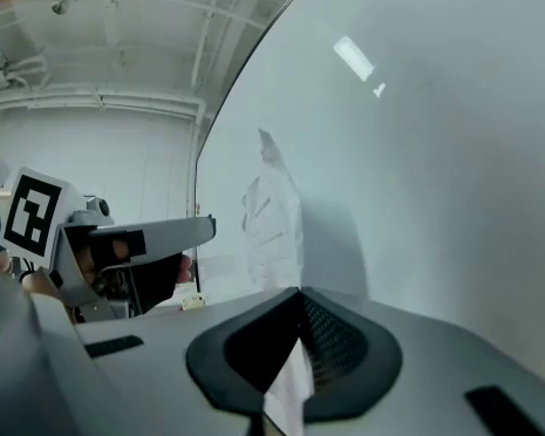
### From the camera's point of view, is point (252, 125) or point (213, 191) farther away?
point (213, 191)

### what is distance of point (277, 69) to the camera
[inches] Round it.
9

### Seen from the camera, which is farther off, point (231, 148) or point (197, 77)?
point (197, 77)

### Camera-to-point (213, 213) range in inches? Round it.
21

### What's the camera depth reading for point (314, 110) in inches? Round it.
6

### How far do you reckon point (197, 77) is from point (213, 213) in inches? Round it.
83

